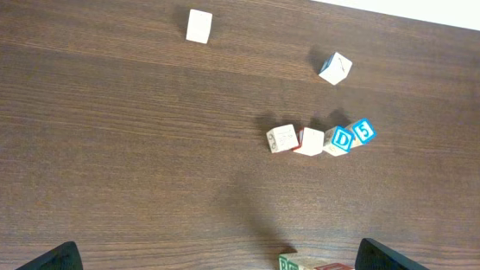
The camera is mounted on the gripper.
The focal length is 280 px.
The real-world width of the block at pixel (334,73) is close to 37 mm.
